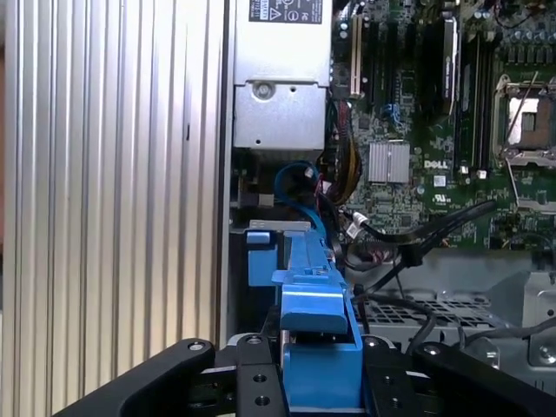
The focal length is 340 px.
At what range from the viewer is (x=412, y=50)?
37.0cm

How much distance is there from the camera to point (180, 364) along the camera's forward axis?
9.8 cm

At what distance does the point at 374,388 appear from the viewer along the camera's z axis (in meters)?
0.088

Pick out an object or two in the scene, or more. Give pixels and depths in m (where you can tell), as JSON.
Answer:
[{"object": "blue cable", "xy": [279, 184]}, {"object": "perforated grey bracket", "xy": [470, 310], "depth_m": 0.353}]

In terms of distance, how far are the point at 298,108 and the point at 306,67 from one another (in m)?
0.028

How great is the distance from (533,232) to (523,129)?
4.48 inches

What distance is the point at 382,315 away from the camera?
1.087 ft

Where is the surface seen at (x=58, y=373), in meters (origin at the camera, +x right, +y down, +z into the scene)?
(-0.266, 0.194, 0.410)

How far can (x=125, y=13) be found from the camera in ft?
1.302

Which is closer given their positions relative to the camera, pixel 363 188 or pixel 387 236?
pixel 387 236

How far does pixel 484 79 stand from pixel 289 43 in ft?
0.836

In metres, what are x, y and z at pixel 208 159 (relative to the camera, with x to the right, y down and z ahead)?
(-0.083, -0.062, 0.404)

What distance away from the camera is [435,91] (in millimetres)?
315

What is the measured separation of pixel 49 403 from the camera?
0.413 metres

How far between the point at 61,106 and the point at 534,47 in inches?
21.14

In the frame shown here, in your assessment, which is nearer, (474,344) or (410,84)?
(474,344)

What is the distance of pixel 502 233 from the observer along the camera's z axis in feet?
1.241

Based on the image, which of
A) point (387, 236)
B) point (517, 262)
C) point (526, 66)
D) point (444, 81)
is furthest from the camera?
point (517, 262)
